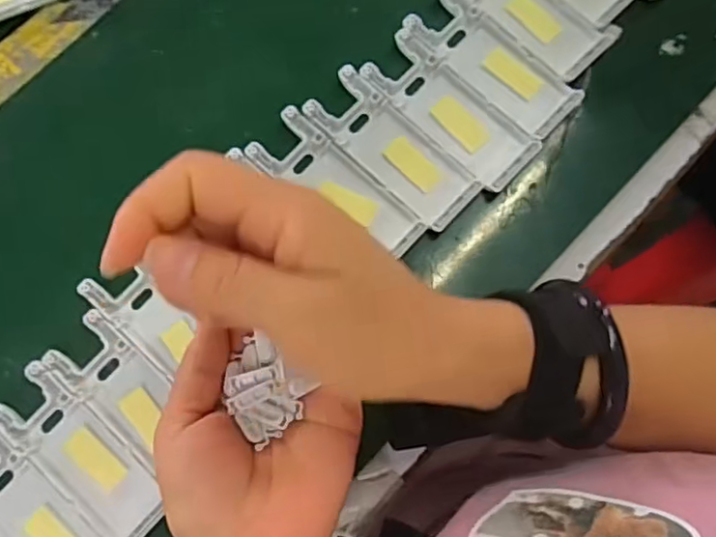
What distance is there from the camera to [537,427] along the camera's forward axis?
0.24 metres

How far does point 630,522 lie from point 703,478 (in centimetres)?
4.0

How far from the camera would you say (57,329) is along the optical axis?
349 millimetres

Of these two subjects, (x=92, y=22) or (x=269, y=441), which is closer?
(x=269, y=441)

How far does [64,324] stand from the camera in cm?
34.9

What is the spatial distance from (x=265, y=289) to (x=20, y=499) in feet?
0.76

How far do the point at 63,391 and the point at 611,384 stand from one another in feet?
0.88

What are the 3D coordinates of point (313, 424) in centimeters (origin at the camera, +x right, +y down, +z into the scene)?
(-1.9, 6.7, 26.8)

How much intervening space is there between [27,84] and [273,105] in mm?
152

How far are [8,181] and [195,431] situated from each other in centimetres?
21.0

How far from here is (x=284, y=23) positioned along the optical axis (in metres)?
0.38

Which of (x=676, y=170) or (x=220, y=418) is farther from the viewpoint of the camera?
(x=676, y=170)

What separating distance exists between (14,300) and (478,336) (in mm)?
272

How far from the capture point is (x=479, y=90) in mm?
361

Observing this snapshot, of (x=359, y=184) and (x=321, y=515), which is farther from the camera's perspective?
(x=359, y=184)

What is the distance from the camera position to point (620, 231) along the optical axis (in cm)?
35.0

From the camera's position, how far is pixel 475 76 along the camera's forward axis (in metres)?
0.36

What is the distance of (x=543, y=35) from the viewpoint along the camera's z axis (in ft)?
1.20

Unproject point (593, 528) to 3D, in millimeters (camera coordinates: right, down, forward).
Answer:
(82, 90, 216)

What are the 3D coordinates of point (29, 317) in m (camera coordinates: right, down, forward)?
(-0.186, 0.028, 0.353)

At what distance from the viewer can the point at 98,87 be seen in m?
0.37
